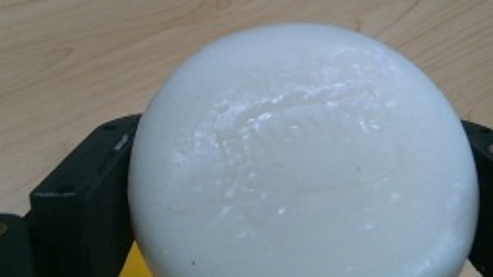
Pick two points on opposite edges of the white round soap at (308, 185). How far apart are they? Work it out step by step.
True span ≈ 6.4 cm
Endpoints: (130, 185), (476, 185)
Apparent span = 476 − 130 = 346 px
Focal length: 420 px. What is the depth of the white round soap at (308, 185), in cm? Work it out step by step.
Depth = focal length × true span ÷ apparent span = 420 × 6.4 ÷ 346 = 7.8 cm
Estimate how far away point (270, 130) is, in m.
0.075
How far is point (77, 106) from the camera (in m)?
0.235
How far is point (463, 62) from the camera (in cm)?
28.9
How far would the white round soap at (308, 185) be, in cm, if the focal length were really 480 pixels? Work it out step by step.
Depth = focal length × true span ÷ apparent span = 480 × 6.4 ÷ 346 = 8.9 cm
